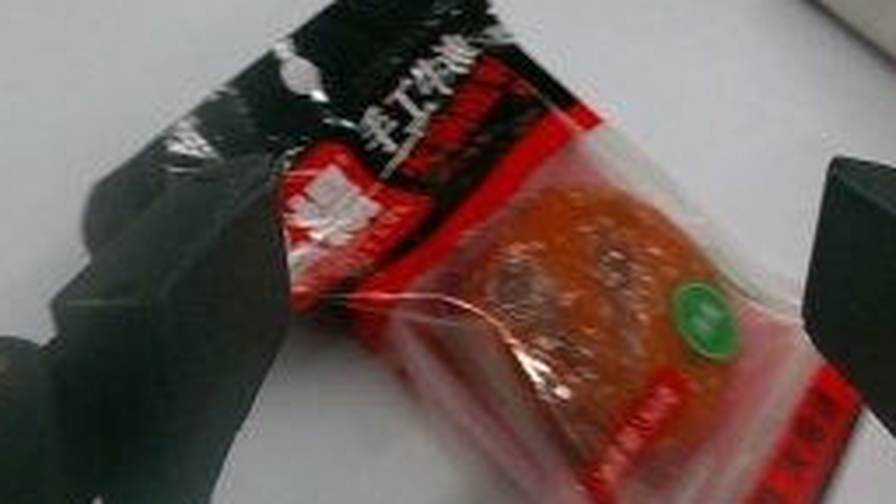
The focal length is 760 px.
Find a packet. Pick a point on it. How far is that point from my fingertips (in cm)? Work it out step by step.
Where the fingertips would meet: at (533, 209), depth: about 10.8 cm
Packet: at (512, 260), depth: about 15.3 cm
Forward = object depth - fingertip depth = 15.3 - 10.8 = 4.5 cm
Right of the fingertips: about -0.2 cm
Down from the fingertips: about 0.8 cm
Straight-line distance = sqrt(forward^2 + right^2 + down^2) = sqrt(4.5^2 + (-0.2)^2 + 0.8^2) = 4.6 cm
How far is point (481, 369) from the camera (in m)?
0.141
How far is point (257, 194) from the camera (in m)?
0.092
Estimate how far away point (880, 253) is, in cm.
9.0
